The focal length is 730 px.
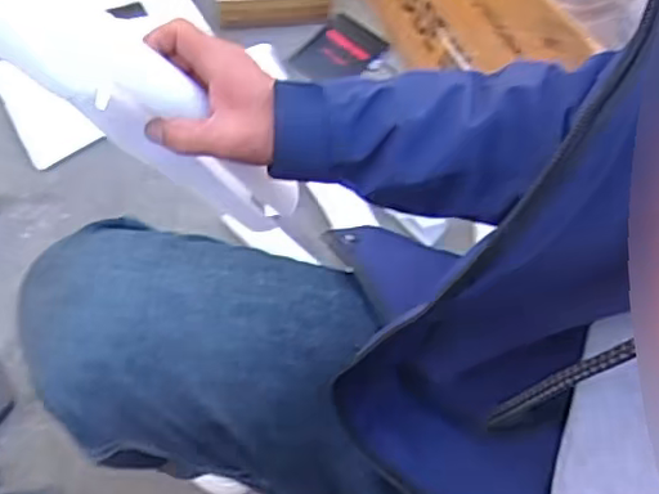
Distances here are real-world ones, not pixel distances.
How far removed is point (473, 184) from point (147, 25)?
0.661 meters

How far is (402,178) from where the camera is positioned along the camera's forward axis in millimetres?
525

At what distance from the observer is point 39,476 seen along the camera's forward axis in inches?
31.96

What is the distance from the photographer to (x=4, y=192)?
3.055 feet

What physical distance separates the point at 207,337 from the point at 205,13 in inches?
29.24

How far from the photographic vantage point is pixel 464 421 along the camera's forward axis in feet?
1.337

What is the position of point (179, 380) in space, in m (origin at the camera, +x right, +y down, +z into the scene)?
(-0.085, 0.074, 0.402)

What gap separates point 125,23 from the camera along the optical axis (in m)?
0.984

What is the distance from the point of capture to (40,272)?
414mm

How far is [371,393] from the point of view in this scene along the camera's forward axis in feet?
1.342

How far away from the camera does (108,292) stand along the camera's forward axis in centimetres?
39.2

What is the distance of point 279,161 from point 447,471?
9.51 inches

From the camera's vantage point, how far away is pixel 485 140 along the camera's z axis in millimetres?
512

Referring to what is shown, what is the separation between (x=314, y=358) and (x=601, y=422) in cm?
14.3

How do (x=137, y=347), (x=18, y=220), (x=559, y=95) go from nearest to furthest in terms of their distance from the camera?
(x=137, y=347)
(x=559, y=95)
(x=18, y=220)

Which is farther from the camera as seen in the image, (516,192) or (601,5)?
(601,5)

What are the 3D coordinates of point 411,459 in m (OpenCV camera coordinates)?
(0.039, 0.110, 0.407)

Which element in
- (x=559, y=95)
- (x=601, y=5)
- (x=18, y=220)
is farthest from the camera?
(x=601, y=5)

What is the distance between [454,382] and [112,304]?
0.602 feet

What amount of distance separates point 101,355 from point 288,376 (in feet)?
0.353

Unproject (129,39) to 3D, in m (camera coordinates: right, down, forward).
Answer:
(-0.286, -0.299, 0.990)

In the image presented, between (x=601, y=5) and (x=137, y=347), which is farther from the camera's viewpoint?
(x=601, y=5)
